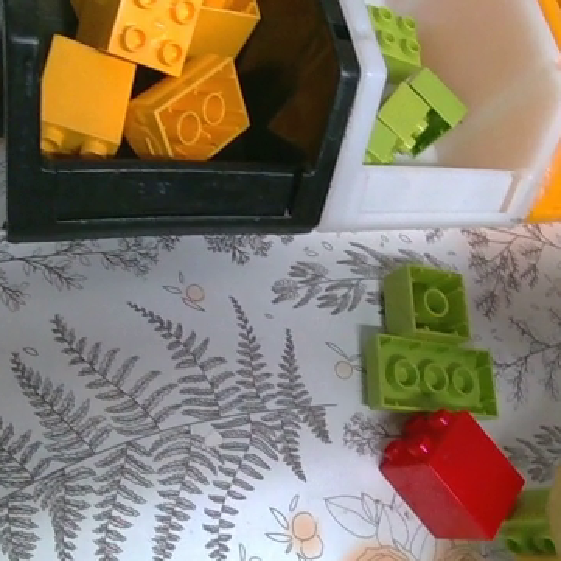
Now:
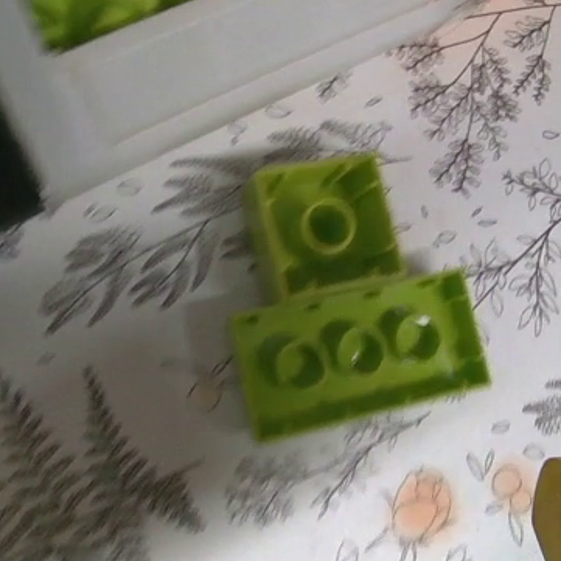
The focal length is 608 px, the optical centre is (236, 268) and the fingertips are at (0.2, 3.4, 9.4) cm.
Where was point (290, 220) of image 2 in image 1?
[419, 292]
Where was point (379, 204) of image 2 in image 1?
[461, 301]
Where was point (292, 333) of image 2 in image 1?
[404, 354]
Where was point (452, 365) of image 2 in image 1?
[477, 403]
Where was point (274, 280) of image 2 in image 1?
[408, 319]
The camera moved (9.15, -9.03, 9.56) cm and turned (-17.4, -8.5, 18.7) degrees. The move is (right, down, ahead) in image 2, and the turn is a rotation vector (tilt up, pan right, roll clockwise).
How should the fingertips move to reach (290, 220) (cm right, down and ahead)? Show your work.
Match in image 1: (419, 292)
Lens distortion: small
Corrected for the turn = (419, 292) rotated by (17.4, 8.5, -18.7) degrees = (500, 18)
Parallax in x = 500 - 290 = 210 px
Pixels from centre = 500 - 236 = 264 px
Depth = (focal length * move right - pixels from centre * move ahead) / parallax = (608 * 9.15 - 264 * 9.56) / 210 = (5563.2 - 2523.84) / 210 = 3039.36 / 210 = 14.5 cm
Right of the camera = (x - centre x) * depth / focal length = (290 - 236) * 14.5 / 608 = 1.3 cm
Down from the camera = (y - centre y) * depth / focal length = (220 - 268) * 14.5 / 608 = -1.1 cm
Offset = (right, down, depth) - fingertips = (1.3, -1.1, 14.5) - (0.2, 3.4, 9.4) = (1.1, -4.5, 5.1) cm
If I closed now, would that point be between the fingertips? no
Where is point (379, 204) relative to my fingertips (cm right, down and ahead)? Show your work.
Match in image 1: (461, 301)
Lens distortion: small
Corrected for the turn = (461, 301) rotated by (17.4, 8.5, -18.7) degrees = (551, 11)
Parallax in y = 11 - 204 = -193 px
Pixels from centre = 11 - 268 = -257 px
Depth = (focal length * move down - pixels from centre * move ahead) / parallax = (608 * (-9.03) - (-257) * 9.56) / (-193) = (-5490.24 - (-2456.92)) / (-193) = -3033.32 / (-193) = 15.7 cm
Right of the camera = (x - centre x) * depth / focal length = (379 - 236) * 15.7 / 608 = 3.7 cm
Down from the camera = (y - centre y) * depth / focal length = (204 - 268) * 15.7 / 608 = -1.7 cm
Offset = (right, down, depth) - fingertips = (3.7, -1.7, 15.7) - (0.2, 3.4, 9.4) = (3.5, -5.1, 6.3) cm
If I closed now, would that point be between the fingertips? no
